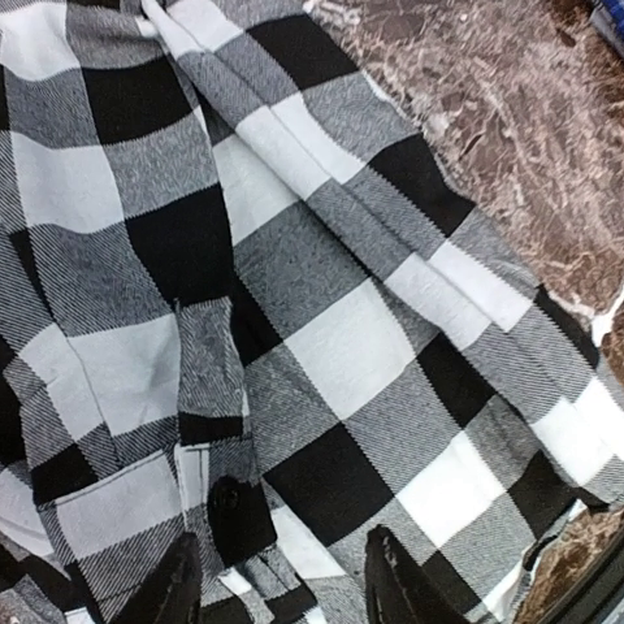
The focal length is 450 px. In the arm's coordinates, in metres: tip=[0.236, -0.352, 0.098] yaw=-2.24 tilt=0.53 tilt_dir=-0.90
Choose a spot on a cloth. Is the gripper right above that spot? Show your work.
Cloth: pixel (189, 293)
Going straight down, the gripper lands at: (260, 475)
Error right in the picture ~ -0.024 m
Error up in the picture ~ 0.066 m
Picture right, in the arm's axes = (cos(yaw), sin(yaw)) = (cos(-2.24), sin(-2.24)) = (-0.620, -0.784)
Picture up, in the arm's axes = (-sin(yaw), cos(yaw)) = (0.784, -0.620)
Move = error right * picture right + error up * picture up = -0.024 * (-0.620, -0.784) + 0.066 * (0.784, -0.620) = (0.067, -0.022) m
Target = tip + move = (0.236, -0.352) + (0.067, -0.022) = (0.303, -0.374) m
Length of the move = sqrt(0.067**2 + (-0.022)**2) = 0.071 m
Lined up (within 0.02 m)? 0.071 >= 0.02, so no
